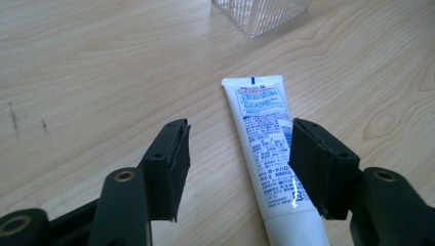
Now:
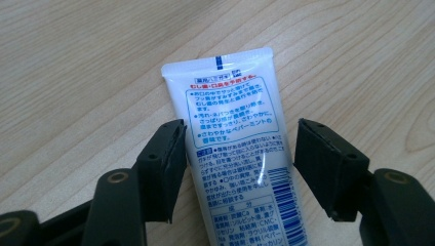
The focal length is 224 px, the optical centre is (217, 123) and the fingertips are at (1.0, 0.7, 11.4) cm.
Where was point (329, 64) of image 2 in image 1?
[315, 88]
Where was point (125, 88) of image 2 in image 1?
[200, 90]
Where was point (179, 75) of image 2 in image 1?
[231, 85]
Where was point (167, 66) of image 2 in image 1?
[225, 80]
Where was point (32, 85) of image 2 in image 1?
[149, 84]
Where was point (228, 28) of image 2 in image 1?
[257, 65]
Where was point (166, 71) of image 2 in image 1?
[224, 82]
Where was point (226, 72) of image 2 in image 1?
[256, 85]
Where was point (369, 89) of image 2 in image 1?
[340, 103]
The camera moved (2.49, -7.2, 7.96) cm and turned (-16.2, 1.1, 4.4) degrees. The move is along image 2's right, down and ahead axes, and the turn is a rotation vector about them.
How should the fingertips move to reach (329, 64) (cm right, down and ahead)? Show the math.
Match in image 1: (315, 88)
Lens distortion: small
With the camera's turn undone = (315, 88) rotated by (16.2, -1.1, -4.4) degrees = (313, 11)
Disparity in y = 11 - 64 = -53 px
Pixels from centre = 11 - 123 = -112 px
Depth = (focal length * move down - pixels from centre * move ahead) / disparity = (224 * (-7.2) - (-112) * 7.96) / (-53) = (-1612.8 - (-891.52)) / (-53) = -721.28 / (-53) = 13.6 cm
Right of the camera = (x - centre x) * depth / focal length = (329 - 217) * 13.6 / 224 = 6.8 cm
Down from the camera = (y - centre y) * depth / focal length = (64 - 123) * 13.6 / 224 = -3.6 cm
Offset = (right, down, depth) - fingertips = (6.8, -3.6, 13.6) - (1.0, 0.7, 11.4) = (5.8, -4.3, 2.2) cm
If I closed now, would that point be between the fingertips? no
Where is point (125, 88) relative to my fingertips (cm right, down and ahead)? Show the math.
Match in image 1: (200, 90)
Lens distortion: small
With the camera's turn undone = (200, 90) rotated by (16.2, -1.1, -4.4) degrees = (189, 22)
Disparity in y = 22 - 88 = -66 px
Pixels from centre = 22 - 123 = -101 px
Depth = (focal length * move down - pixels from centre * move ahead) / disparity = (224 * (-7.2) - (-101) * 7.96) / (-66) = (-1612.8 - (-803.96)) / (-66) = -808.84 / (-66) = 12.3 cm
Right of the camera = (x - centre x) * depth / focal length = (125 - 217) * 12.3 / 224 = -5.1 cm
Down from the camera = (y - centre y) * depth / focal length = (88 - 123) * 12.3 / 224 = -1.9 cm
Offset = (right, down, depth) - fingertips = (-5.1, -1.9, 12.3) - (1.0, 0.7, 11.4) = (-6.1, -2.6, 0.9) cm
If I closed now, would that point be between the fingertips? no
